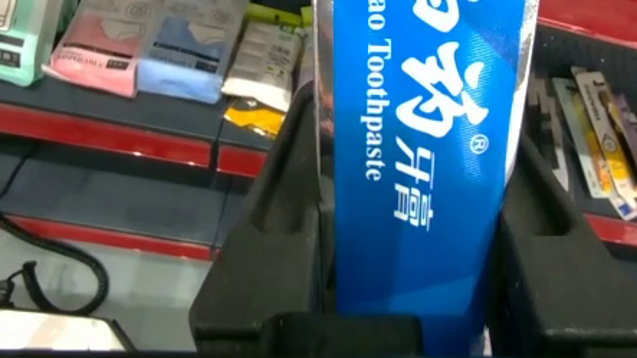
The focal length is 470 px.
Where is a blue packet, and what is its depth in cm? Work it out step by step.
Location: (186, 58)
Opposite edges: (158, 33), (231, 54)
Size in pixels = √((231 − 158)² + (54 − 33)²) = 76 px
Real size ≈ 11.2 cm
Depth = focal length × real size ÷ size in pixels = 470 × 11.2 ÷ 76 = 69.3 cm
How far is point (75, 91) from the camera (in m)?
0.672
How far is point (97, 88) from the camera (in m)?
0.678
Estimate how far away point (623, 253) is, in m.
1.154
